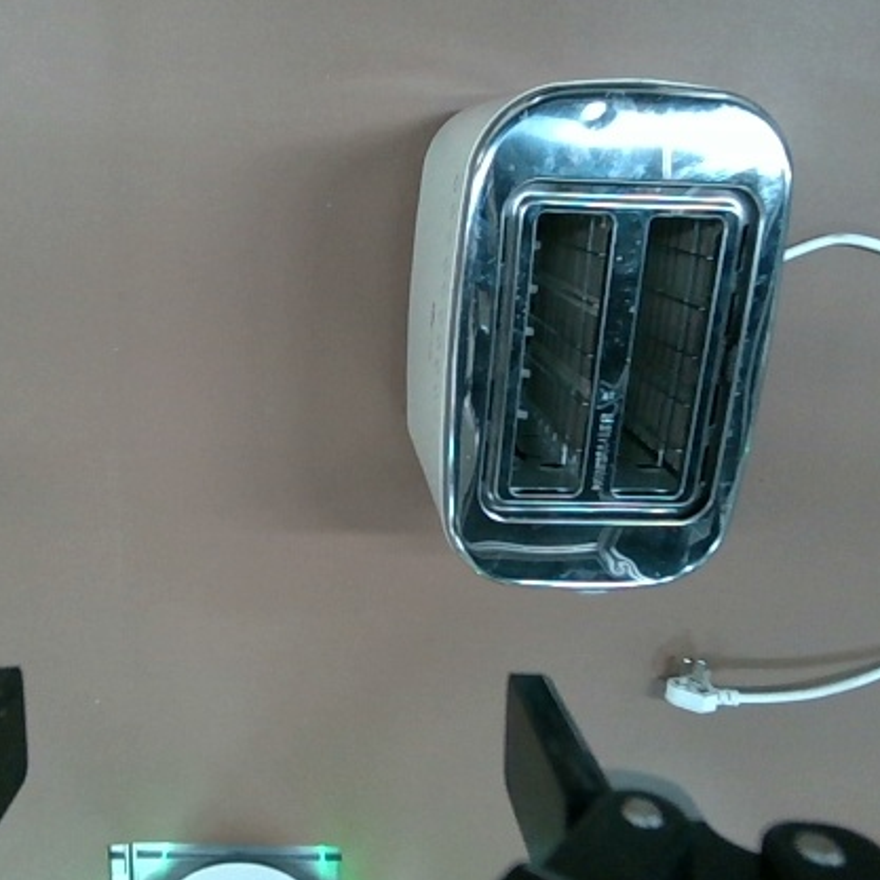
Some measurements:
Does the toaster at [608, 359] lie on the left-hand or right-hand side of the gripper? right
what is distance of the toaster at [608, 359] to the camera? 388 mm
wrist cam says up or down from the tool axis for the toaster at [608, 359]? up
